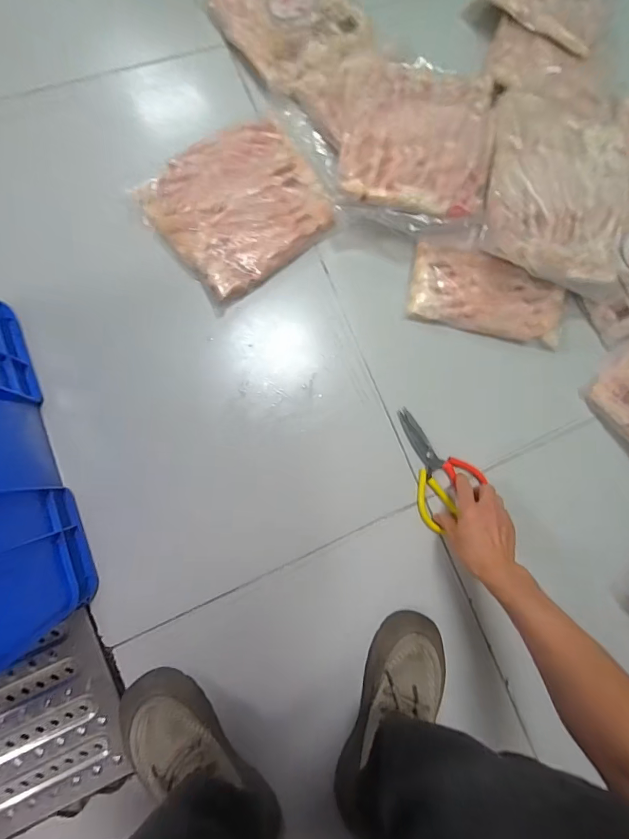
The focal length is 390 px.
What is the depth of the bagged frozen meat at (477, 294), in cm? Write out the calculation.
Endpoints: (410, 276), (564, 309)
Actual size ≈ 25.5 cm
Size in pixels = √((564 - 410)² + (309 - 276)²) = 157 px
Depth = focal length × actual size / size in pixels = 390 × 25.5 / 157 = 63.3 cm
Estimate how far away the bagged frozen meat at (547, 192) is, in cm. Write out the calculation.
Endpoints: (558, 103), (559, 285)
Actual size ≈ 28.9 cm
Size in pixels = √((559 - 558)² + (285 - 103)²) = 182 px
Depth = focal length × actual size / size in pixels = 390 × 28.9 / 182 = 61.9 cm
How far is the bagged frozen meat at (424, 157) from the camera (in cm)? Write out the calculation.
Endpoints: (416, 62), (416, 231)
Actual size ≈ 26.0 cm
Size in pixels = 231 - 62 = 169 px
Depth = focal length × actual size / size in pixels = 390 × 26.0 / 169 = 60.0 cm
